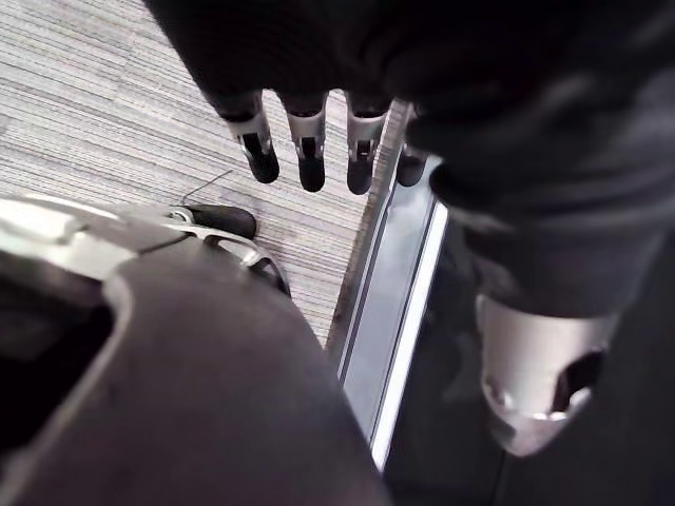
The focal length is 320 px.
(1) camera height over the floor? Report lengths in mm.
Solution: 570
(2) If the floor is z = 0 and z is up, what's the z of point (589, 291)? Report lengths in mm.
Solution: 523
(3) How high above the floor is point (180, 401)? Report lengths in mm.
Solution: 500
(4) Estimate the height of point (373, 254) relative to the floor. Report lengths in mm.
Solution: 119
